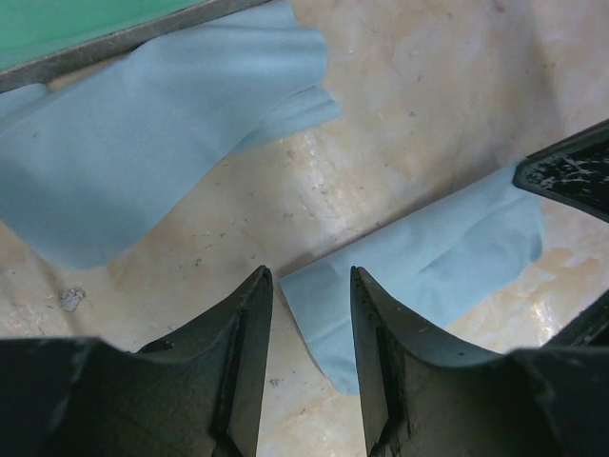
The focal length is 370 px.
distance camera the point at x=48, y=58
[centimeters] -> 11.8 cm
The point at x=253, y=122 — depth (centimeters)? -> 13.9 cm
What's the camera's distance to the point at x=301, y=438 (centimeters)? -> 17.5 cm
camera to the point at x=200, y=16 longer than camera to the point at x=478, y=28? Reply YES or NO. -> NO
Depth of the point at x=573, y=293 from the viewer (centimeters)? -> 22.0 cm
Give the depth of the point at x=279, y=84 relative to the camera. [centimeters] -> 14.8 cm
